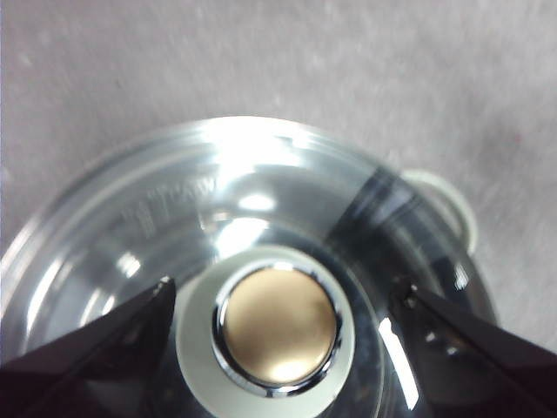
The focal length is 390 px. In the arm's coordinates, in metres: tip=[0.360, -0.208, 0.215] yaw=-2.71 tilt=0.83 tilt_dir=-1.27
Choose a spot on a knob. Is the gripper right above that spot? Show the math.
Knob: pixel (277, 335)
Where the gripper would land: (281, 295)
Gap right in the picture ≈ -0.002 m
Gap up in the picture ≈ -0.013 m
Picture right, in the arm's axes = (cos(yaw), sin(yaw)) = (cos(-2.71), sin(-2.71)) = (-0.908, -0.418)
Picture up, in the arm's axes = (-sin(yaw), cos(yaw)) = (0.418, -0.908)
Move = gap right × picture right + gap up × picture up = -0.002 × (-0.908, -0.418) + (-0.013) × (0.418, -0.908) = (-0.004, 0.013) m
New position = tip + move = (0.360, -0.208) + (-0.004, 0.013) = (0.356, -0.195) m
Length of the move = √((-0.004)² + 0.013²) = 0.014 m
Lined up (within 0.02 m)? 0.014 < 0.02, so yes
